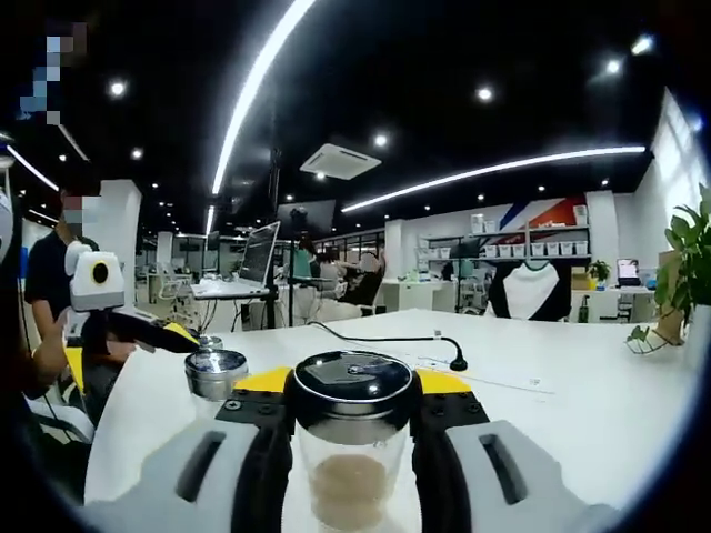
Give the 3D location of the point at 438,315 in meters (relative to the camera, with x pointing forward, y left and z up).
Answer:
(0.985, -0.381, -0.221)

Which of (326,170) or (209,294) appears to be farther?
(326,170)

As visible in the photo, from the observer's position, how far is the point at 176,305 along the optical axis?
330.7cm

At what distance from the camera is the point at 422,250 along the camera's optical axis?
18.557 feet

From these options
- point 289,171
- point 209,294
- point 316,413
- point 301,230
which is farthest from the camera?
point 289,171

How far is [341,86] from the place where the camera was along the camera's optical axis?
1.94m

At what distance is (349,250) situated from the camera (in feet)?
19.38

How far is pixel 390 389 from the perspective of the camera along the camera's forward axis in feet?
0.28

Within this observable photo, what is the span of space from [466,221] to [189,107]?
5849 mm

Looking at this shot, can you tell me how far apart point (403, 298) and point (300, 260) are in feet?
6.59

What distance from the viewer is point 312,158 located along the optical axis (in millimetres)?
3060

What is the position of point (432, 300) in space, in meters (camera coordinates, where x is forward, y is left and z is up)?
(3.581, -1.276, -0.542)

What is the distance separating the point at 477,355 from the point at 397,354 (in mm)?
192

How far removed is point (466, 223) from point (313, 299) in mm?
4562

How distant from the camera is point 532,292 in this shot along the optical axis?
81.3 centimetres

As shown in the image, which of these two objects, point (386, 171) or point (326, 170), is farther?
point (386, 171)

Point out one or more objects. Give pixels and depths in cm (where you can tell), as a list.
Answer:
- clamped seasoning bottle (350,443): 8.0 cm
- table (557,411)

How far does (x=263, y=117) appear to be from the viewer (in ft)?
7.72
